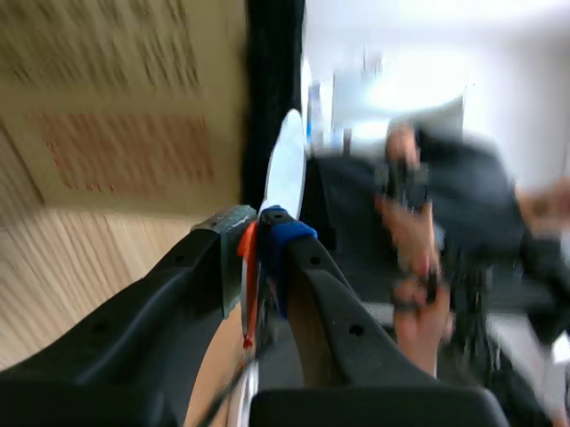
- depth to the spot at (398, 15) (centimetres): 212.7
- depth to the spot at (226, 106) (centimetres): 11.7
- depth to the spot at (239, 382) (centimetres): 59.7
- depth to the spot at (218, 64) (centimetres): 10.9
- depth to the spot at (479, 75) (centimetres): 240.1
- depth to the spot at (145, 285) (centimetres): 7.5
